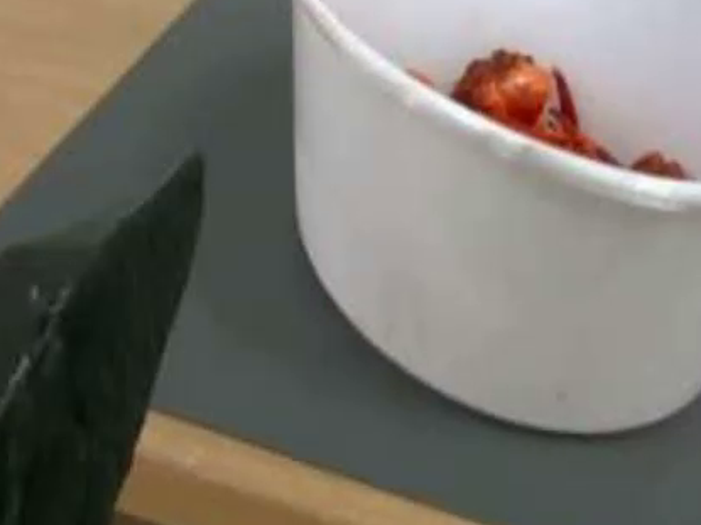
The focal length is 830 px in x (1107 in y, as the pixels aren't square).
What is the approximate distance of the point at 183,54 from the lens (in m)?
0.440

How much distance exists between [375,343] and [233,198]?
92mm

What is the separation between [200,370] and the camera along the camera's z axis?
296 mm

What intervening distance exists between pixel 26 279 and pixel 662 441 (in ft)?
0.842

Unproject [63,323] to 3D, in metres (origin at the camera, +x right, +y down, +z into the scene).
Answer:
(-0.031, 0.005, 0.096)

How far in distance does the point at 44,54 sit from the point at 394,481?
0.259 m

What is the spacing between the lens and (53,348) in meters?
0.094

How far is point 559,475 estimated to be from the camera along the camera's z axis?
284 mm

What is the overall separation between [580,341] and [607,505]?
4.5 centimetres

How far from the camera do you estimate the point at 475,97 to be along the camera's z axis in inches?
15.20

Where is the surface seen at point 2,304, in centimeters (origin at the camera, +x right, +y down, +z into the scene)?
(-3.8, 0.3, 9.7)

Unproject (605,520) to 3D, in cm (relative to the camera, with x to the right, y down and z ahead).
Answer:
(8.7, 6.6, 27.4)

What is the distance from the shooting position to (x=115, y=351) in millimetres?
108

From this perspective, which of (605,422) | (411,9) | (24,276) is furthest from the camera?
(411,9)

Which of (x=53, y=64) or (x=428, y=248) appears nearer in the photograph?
(x=428, y=248)

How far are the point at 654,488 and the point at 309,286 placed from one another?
0.144 m

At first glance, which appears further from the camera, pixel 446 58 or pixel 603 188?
pixel 446 58

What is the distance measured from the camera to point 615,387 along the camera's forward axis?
0.927 ft

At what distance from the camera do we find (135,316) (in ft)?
0.372

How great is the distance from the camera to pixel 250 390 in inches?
11.53

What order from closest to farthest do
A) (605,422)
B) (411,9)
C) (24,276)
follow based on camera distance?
(24,276)
(605,422)
(411,9)

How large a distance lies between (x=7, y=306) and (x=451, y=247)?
18.3cm

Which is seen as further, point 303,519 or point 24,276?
point 303,519
